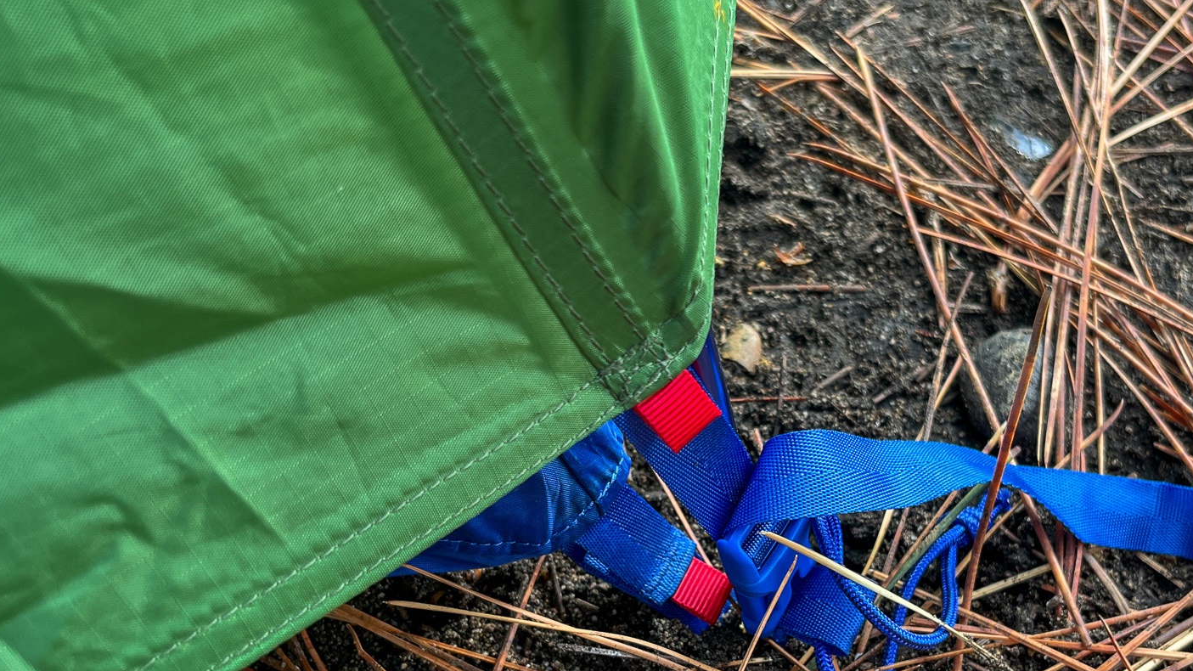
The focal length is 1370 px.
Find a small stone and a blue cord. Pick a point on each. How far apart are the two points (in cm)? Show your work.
Small stone: pixel (1003, 388), depth ≈ 40.0 cm
Blue cord: pixel (898, 621), depth ≈ 35.6 cm
Offset across the image ≈ 7.0 cm
Depth offset = 40.0 - 35.6 = 4.4 cm
Distance = sqrt(offset across the image^2 + depth offset^2) = sqrt(7.0^2 + 4.4^2) = 8.3 cm
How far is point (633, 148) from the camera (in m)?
0.255
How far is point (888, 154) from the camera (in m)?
0.439
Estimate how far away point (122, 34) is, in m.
0.209
